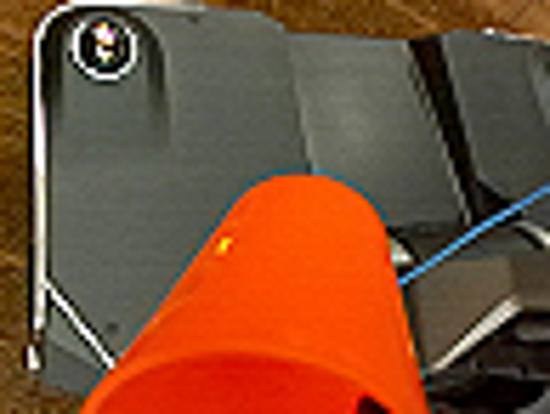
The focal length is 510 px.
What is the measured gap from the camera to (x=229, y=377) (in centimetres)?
14.7

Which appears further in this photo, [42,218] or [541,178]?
[541,178]

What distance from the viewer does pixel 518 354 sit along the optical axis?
318mm

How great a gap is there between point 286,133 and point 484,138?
236mm

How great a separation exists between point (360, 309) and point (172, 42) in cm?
41.0

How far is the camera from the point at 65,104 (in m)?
0.431

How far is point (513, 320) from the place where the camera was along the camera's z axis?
321 millimetres

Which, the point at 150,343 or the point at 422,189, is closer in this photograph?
the point at 150,343

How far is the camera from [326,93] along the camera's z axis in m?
0.549

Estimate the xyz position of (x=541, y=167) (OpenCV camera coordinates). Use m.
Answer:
(0.306, -0.046, 0.569)

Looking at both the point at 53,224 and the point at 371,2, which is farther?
the point at 371,2

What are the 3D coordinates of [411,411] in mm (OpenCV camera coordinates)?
(23, 35, 87)

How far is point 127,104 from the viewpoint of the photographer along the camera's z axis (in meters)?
0.444

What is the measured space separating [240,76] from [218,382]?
1.232 feet

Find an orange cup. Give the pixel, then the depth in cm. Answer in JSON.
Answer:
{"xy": [263, 337], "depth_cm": 9.3}

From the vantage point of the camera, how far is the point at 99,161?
0.428 meters

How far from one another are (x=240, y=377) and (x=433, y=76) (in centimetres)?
51.8

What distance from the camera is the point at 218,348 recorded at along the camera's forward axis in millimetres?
91
